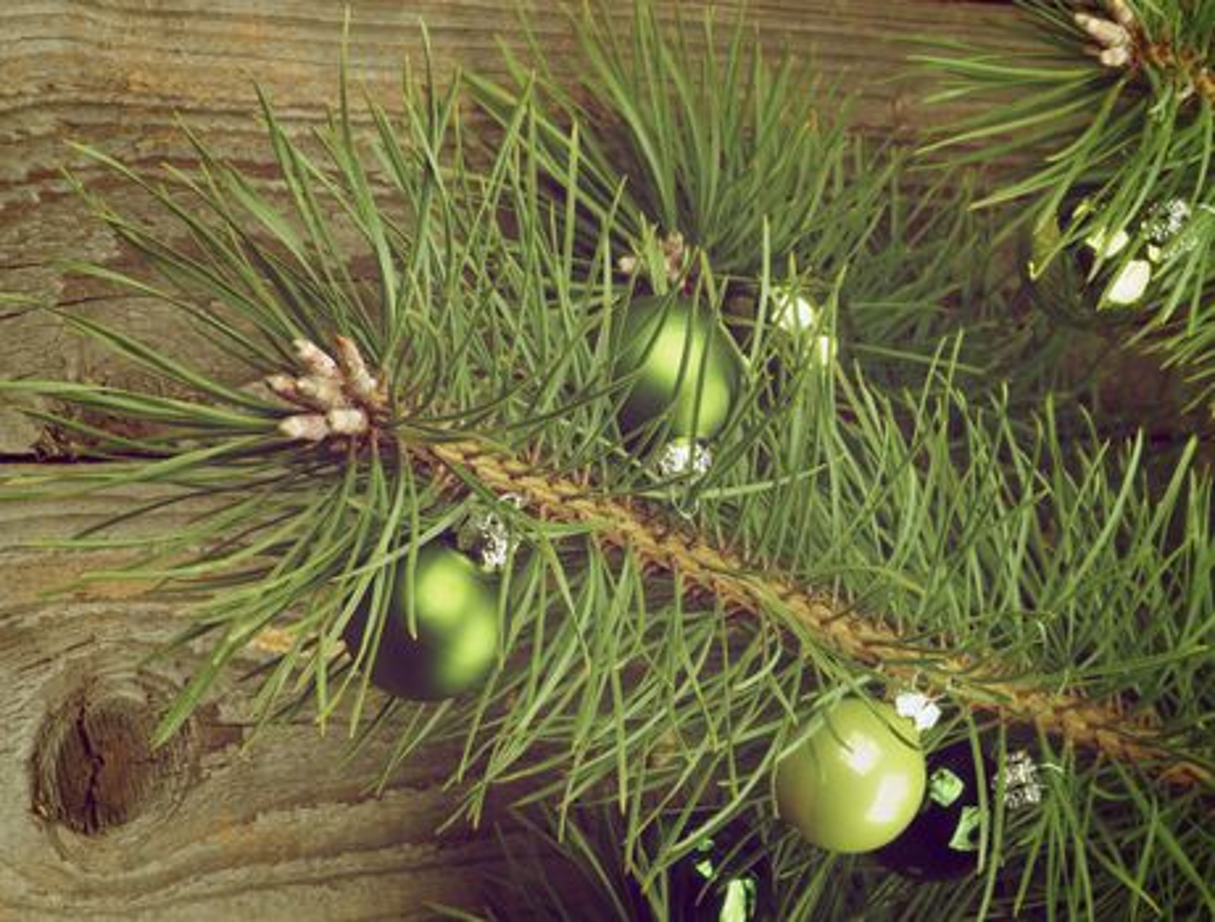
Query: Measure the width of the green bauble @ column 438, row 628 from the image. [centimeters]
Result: 2.9 centimeters
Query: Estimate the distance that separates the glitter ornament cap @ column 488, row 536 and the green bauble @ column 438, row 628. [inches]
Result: 0.9 inches
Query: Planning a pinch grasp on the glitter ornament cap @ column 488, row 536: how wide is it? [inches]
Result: 0.5 inches
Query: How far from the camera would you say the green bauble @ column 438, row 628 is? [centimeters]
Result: 44.9 centimeters
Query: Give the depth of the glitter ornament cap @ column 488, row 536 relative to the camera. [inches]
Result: 18.1 inches
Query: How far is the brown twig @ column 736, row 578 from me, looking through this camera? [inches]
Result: 18.9 inches
